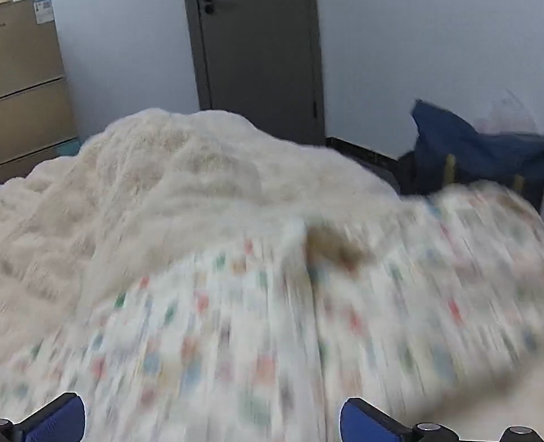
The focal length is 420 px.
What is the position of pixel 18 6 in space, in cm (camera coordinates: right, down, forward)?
(-83.4, -81.3, 116.3)

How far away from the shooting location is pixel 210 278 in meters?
0.368

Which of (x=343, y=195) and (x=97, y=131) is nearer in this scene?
(x=343, y=195)

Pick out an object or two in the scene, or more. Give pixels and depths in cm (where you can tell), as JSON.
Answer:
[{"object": "printed garment", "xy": [283, 329]}, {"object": "dark blue bag", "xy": [475, 149], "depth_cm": 135.4}, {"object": "tan fridge", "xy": [13, 88], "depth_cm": 126.4}, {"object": "grey door", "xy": [255, 14], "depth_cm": 210.3}]

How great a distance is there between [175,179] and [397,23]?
1.814m

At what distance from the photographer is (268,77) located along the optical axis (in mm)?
2283

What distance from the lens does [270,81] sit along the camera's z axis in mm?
2299

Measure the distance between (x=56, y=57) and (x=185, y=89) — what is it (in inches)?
31.59

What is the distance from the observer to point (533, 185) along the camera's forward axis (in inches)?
48.92

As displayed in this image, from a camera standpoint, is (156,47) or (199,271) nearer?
(199,271)

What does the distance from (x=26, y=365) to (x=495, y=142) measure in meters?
1.500

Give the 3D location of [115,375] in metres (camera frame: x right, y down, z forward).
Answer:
(-0.132, 0.129, 0.324)

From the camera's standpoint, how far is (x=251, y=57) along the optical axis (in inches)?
85.95

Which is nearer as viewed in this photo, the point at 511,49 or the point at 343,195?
the point at 343,195

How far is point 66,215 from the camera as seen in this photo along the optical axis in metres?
0.649

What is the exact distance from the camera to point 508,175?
1.280 metres

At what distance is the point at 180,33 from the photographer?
6.336 ft

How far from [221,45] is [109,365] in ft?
6.639
